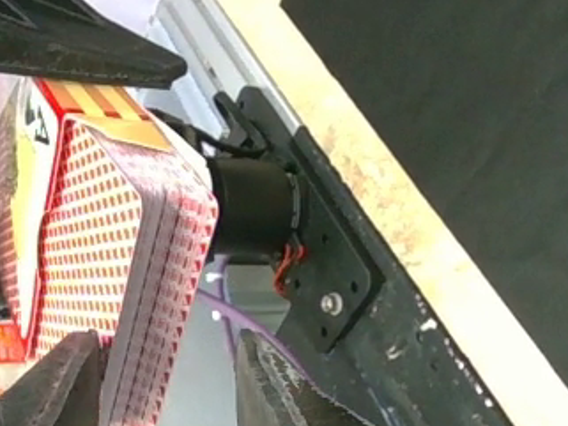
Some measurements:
relative depth the point at column 450, row 108 wrt the point at column 117, row 345: 0.265 m
the point at column 75, row 239 depth value: 0.160 m
camera range to the point at column 414, row 117: 0.434 m
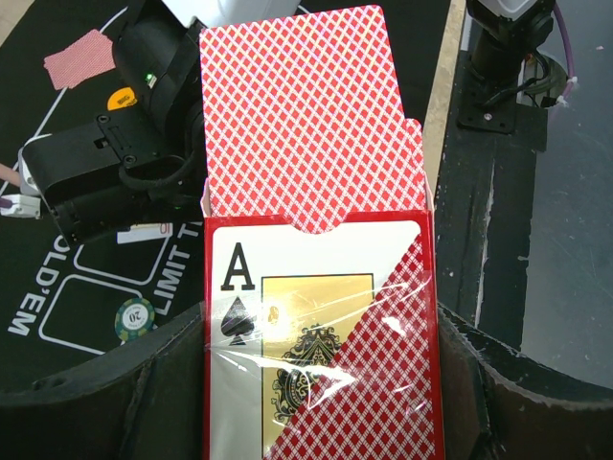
the point at column 473, row 375 depth value: 0.085 m
camera range to the point at column 484, row 292: 0.425 m
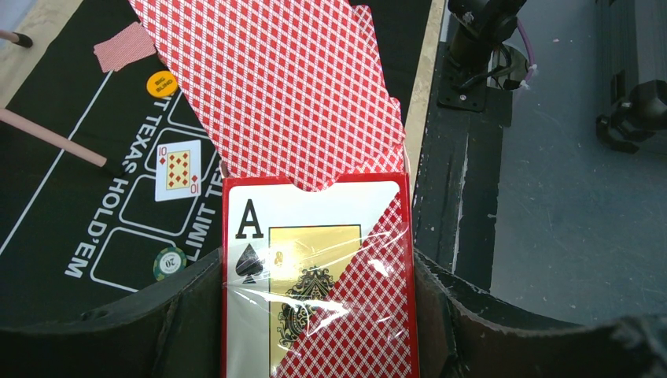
the point at column 555, row 88 depth value: 0.525 m
camera range to the point at column 247, row 265: 0.109 m
